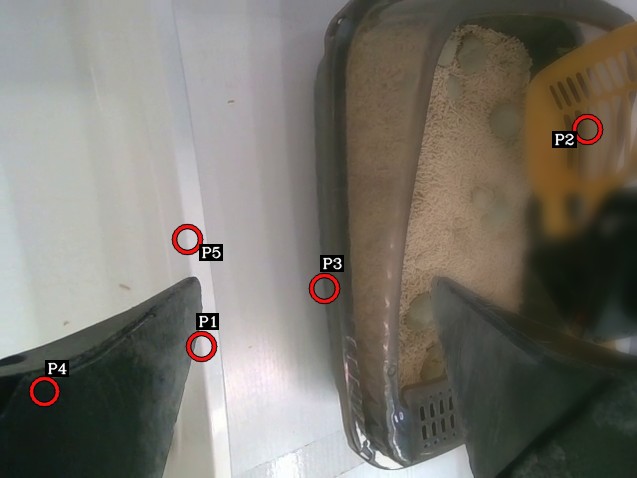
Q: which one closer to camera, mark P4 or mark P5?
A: Mark P4
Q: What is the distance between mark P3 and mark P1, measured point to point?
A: 144 mm
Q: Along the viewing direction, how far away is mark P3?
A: 313 mm
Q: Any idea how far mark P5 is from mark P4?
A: 109 mm
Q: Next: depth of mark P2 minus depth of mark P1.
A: 89 mm
